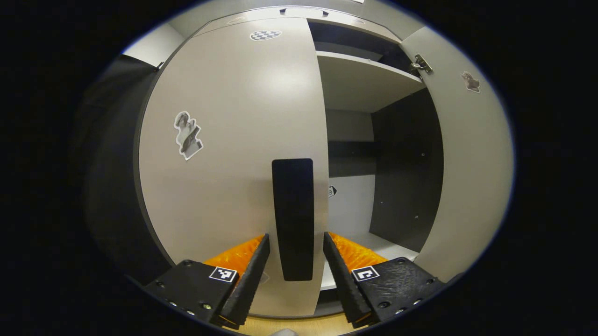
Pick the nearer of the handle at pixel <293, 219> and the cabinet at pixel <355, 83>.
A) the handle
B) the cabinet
A
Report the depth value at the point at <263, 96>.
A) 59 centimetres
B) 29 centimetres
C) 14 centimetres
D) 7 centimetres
C
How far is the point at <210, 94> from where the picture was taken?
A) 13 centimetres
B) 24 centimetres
A
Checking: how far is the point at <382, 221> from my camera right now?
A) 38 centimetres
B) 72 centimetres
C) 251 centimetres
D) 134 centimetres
A
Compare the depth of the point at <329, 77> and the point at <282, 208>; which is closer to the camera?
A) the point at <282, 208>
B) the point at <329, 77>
A
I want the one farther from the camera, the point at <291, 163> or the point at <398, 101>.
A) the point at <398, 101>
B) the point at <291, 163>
A
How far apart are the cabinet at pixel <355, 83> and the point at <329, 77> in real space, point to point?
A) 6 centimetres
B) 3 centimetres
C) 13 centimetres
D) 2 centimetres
A
